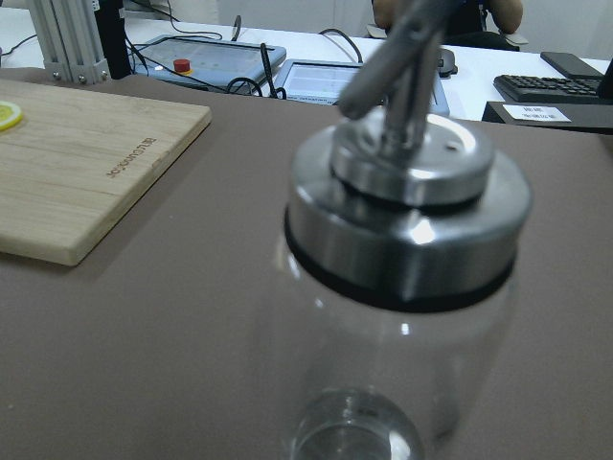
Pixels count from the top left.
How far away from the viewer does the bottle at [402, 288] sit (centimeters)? 8.1 cm
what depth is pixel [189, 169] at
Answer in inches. 15.8 in
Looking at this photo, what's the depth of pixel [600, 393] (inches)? 9.4 in
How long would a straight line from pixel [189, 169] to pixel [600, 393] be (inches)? 13.5 in
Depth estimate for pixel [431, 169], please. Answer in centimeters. 8.2 cm
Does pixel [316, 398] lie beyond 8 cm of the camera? yep
